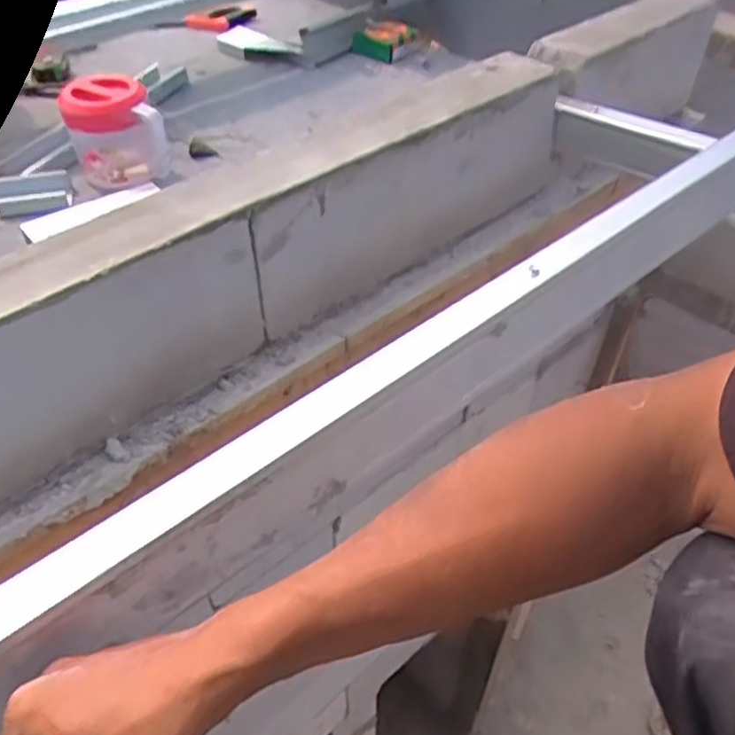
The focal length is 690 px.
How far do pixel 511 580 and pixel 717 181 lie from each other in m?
0.562

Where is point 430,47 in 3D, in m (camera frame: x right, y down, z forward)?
(0.157, -0.797, 1.714)

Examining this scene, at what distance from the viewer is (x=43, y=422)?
2.276 ft

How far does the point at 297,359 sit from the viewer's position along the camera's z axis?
34.74 inches

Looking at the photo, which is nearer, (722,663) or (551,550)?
(722,663)

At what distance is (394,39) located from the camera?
1670 mm

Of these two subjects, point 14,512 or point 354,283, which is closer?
point 14,512

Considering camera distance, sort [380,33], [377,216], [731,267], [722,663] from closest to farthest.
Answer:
[722,663] → [377,216] → [731,267] → [380,33]

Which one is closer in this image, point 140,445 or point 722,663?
point 722,663

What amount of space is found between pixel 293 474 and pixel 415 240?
0.621 meters

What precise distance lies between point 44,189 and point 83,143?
10.3 centimetres

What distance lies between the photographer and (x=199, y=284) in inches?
29.62

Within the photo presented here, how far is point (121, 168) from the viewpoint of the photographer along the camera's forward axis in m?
1.200

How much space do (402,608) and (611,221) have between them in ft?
1.523

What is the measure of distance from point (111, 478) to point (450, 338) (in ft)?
1.453

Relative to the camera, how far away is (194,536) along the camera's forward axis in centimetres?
41.0

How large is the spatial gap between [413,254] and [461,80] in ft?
0.805

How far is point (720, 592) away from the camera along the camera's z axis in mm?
279

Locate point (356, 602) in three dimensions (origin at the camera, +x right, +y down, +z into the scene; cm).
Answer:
(-0.5, 11.1, 32.5)

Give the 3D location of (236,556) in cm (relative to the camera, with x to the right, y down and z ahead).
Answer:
(-8.4, 12.1, 44.0)

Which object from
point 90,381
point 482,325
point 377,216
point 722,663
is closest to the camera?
point 722,663

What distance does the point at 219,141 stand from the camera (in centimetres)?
135.1

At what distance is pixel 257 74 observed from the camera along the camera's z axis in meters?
1.642
